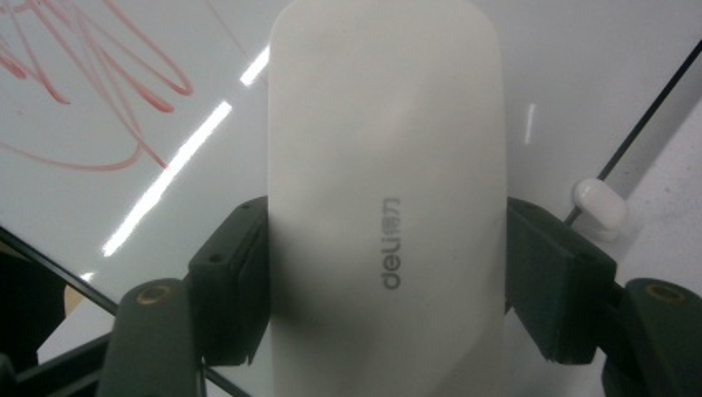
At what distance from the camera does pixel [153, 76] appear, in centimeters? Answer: About 10.8 centimeters.
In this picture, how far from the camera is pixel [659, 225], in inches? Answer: About 5.7 inches.
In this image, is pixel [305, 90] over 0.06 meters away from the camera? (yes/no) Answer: Yes.
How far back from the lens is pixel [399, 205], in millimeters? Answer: About 88 millimeters.
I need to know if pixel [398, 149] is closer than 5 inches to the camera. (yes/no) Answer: Yes.
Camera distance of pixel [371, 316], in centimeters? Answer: About 8.8 centimeters.
